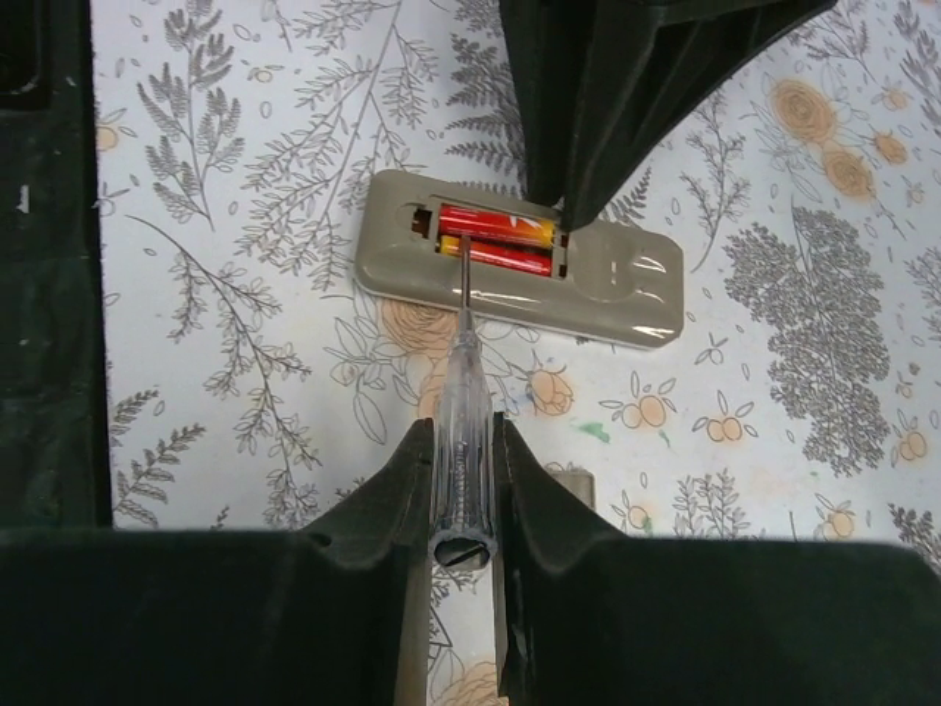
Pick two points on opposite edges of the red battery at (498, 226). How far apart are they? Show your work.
Real span ≈ 4.4 cm
Edges: (438, 218), (553, 235)
Apparent span = √((553 − 438)² + (235 − 218)²) = 116 px
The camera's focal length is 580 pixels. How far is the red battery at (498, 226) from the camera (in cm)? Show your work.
Depth = focal length × real span / apparent span = 580 × 4.4 / 116 = 22.0 cm
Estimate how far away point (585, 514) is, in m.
0.09
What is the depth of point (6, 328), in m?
0.19
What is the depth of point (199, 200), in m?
0.22
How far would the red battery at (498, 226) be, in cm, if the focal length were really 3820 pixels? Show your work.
Depth = focal length × real span / apparent span = 3820 × 4.4 / 116 = 144.9 cm
